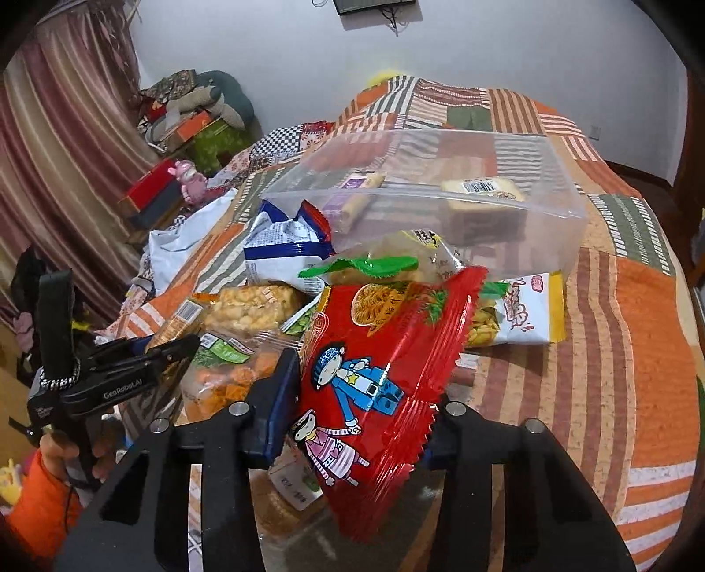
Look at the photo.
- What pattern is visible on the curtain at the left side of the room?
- The curtain has a pattern of vertical stripes.
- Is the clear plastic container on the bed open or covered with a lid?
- The clear plastic container is open, with no lid on it.
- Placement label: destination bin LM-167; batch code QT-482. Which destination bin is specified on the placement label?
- Bin LM-167.
- How far from the camera would you say point (232, 498) is? In metres, please.
- approximately 0.045 m
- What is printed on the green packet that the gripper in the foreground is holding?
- The held packet is red, not green; it shows two cartoon figures and a picture of food.
